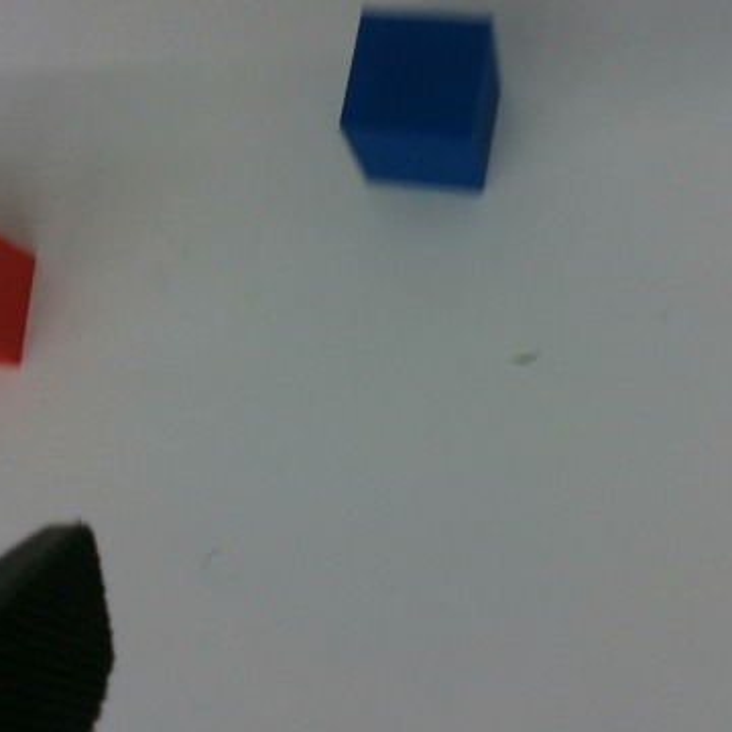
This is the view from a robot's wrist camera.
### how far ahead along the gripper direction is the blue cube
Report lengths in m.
0.242 m.

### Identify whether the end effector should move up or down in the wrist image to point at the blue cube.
Up.

